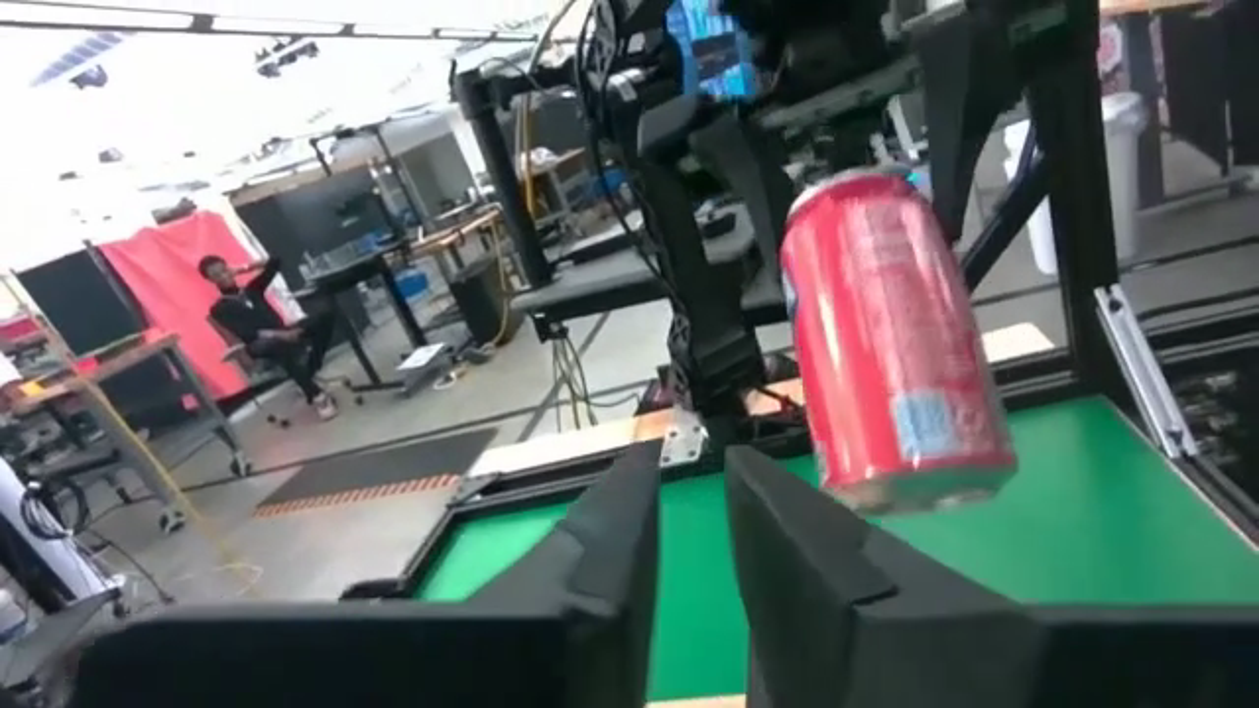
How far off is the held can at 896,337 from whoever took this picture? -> around 21.1 centimeters
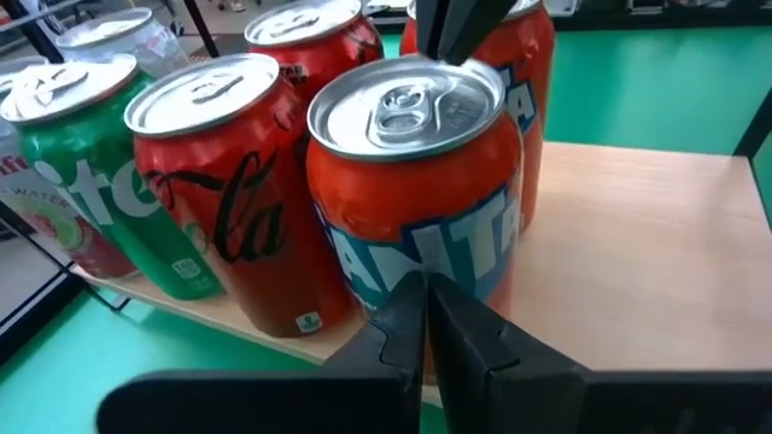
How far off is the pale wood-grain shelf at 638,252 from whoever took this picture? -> around 20.1 centimeters
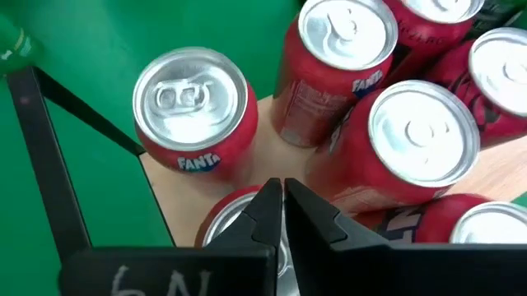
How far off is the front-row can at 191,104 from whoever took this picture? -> around 12.7 centimeters
